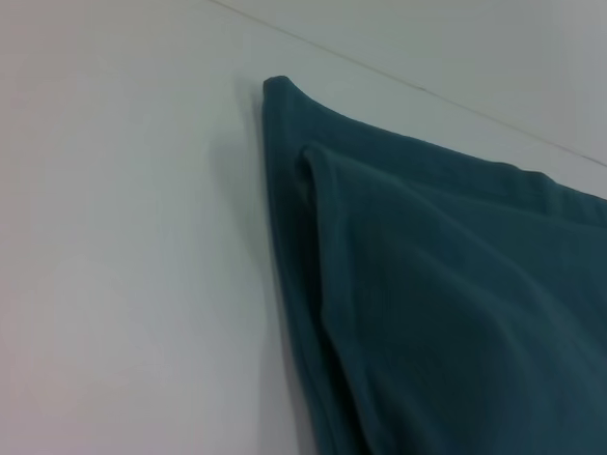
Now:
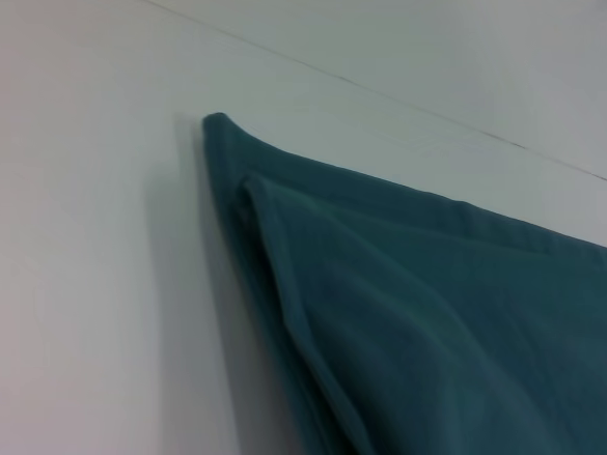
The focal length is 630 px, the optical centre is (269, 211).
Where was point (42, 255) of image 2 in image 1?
[57, 315]
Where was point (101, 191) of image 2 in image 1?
[135, 231]
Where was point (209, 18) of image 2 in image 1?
[274, 17]
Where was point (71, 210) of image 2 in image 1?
[97, 256]
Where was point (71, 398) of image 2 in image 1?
out of view
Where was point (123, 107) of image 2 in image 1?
[170, 125]
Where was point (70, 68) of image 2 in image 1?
[111, 78]
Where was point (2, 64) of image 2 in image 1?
[33, 73]
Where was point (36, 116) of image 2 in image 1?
[67, 137]
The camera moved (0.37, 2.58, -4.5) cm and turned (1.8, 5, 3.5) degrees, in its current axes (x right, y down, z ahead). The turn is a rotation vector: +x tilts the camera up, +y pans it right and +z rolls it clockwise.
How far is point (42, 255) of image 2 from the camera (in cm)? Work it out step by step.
Match in image 1: (57, 315)
Lens distortion: small
With the camera's turn undone = (57, 315) rotated by (-1.8, -5, -3.5) degrees = (0, 354)
Shift in y = 354 - 255 = 99 px
Pixels from centre = 354 - 211 = 143 px
Depth = (focal length · move down - pixels from centre · move ahead) / shift = (630 · 2.58 - 143 · (-4.5)) / 99 = (1625.4 - (-643.5)) / 99 = 2268.9 / 99 = 22.9 cm
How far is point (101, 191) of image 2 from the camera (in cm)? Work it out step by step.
Match in image 1: (135, 231)
Lens distortion: small
With the camera's turn undone = (135, 231) rotated by (-1.8, -5, -3.5) degrees = (78, 262)
Shift in y = 262 - 191 = 71 px
Pixels from centre = 262 - 211 = 51 px
Depth = (focal length · move down - pixels from centre · move ahead) / shift = (630 · 2.58 - 51 · (-4.5)) / 71 = (1625.4 - (-229.5)) / 71 = 1854.9 / 71 = 26.1 cm
